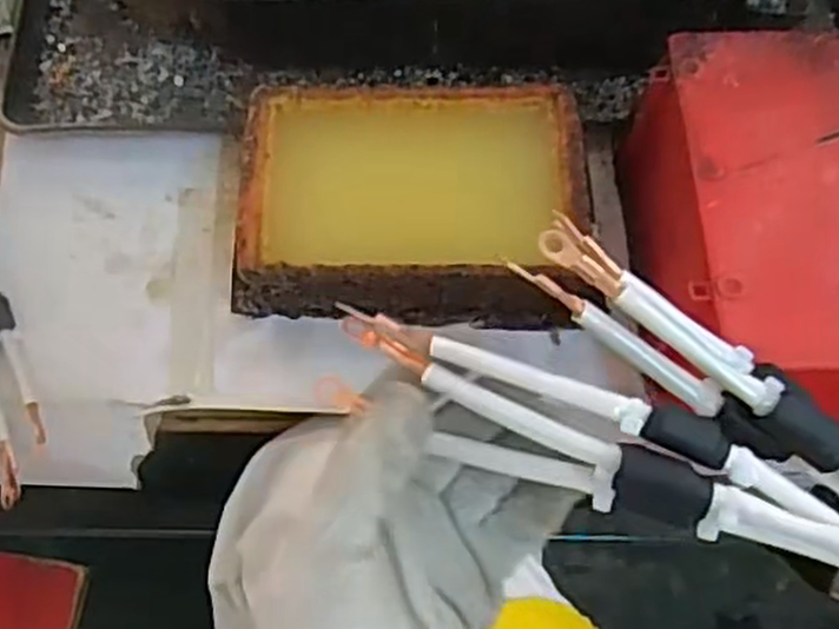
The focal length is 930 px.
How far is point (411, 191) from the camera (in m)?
0.54
